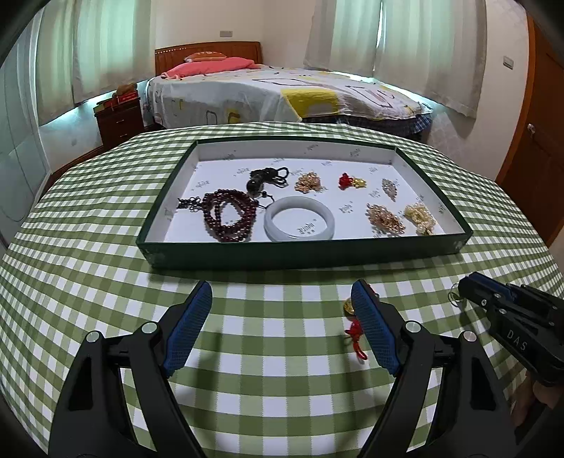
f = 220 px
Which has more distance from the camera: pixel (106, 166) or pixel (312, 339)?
Pixel (106, 166).

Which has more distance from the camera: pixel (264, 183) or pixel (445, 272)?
Pixel (264, 183).

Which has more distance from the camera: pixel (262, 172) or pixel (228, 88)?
Pixel (228, 88).

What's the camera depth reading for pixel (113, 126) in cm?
About 136.8 cm.

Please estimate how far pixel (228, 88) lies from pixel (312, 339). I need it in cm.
About 78.4 cm.

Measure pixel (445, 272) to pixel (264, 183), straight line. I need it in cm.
About 23.8 cm.

